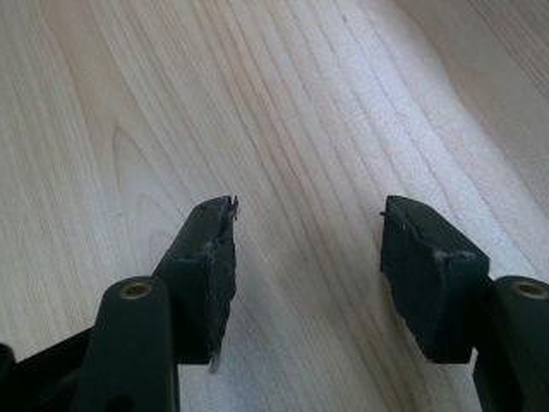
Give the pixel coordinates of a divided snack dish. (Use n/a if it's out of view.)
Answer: n/a
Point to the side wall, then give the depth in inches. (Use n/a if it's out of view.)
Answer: n/a
